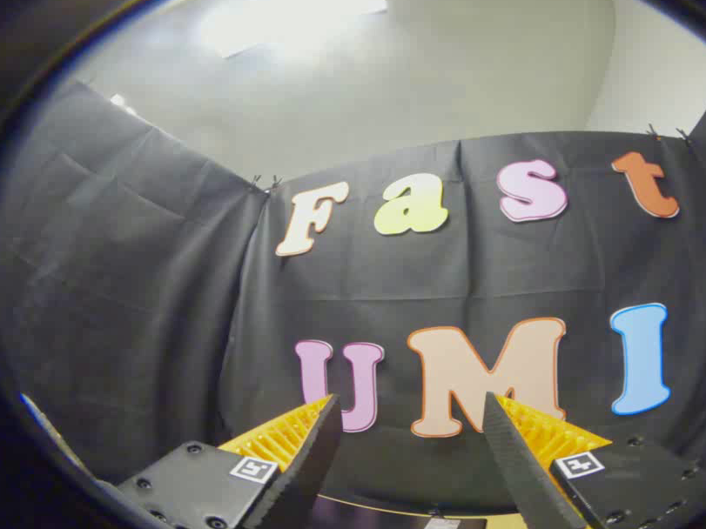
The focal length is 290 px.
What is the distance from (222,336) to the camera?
90.8cm

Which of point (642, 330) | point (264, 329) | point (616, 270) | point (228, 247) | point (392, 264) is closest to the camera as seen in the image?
point (642, 330)

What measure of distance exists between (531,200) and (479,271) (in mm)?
265

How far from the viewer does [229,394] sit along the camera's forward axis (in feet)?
2.638

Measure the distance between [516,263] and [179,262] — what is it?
3.382 ft

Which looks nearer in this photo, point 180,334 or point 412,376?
point 412,376

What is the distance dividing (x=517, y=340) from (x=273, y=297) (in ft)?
2.476

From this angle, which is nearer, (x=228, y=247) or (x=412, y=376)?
(x=412, y=376)

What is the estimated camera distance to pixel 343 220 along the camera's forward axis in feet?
3.075

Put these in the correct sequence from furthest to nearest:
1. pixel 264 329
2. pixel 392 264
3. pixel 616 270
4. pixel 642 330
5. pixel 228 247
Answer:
1. pixel 228 247
2. pixel 264 329
3. pixel 392 264
4. pixel 616 270
5. pixel 642 330

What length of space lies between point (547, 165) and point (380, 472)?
1.056 metres

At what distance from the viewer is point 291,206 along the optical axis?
3.775 ft

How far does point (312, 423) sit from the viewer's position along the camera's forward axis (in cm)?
10.7

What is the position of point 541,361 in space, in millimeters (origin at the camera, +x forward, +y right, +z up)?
(447, 366, -223)

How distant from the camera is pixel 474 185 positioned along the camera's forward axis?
0.733 metres

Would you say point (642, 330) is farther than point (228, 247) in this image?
No

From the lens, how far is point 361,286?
76.8 cm

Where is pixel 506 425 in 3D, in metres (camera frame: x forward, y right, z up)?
(0.087, 0.060, -0.077)

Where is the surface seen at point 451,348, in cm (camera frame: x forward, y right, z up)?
(55.3, 20.3, -20.5)

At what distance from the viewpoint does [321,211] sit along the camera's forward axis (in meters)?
1.022

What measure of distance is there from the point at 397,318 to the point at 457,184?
0.470 metres

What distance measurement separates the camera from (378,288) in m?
0.735

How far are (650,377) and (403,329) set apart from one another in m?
0.600
